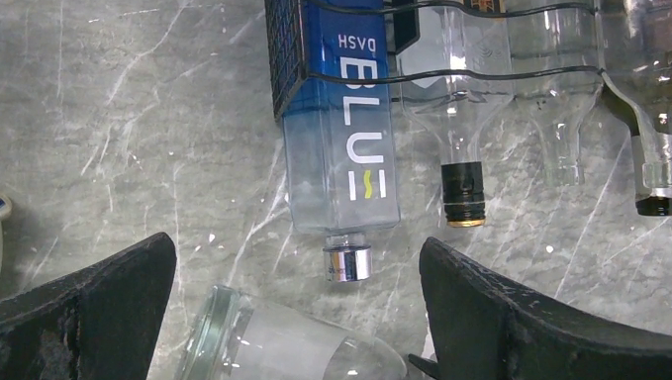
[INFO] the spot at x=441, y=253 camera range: 13 cm
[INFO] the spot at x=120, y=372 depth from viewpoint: 10 cm
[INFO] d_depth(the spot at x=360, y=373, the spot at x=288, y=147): 5 cm
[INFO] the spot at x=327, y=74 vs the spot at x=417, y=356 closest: the spot at x=327, y=74
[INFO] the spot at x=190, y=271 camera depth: 33 cm
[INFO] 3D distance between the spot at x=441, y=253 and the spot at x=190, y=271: 25 cm
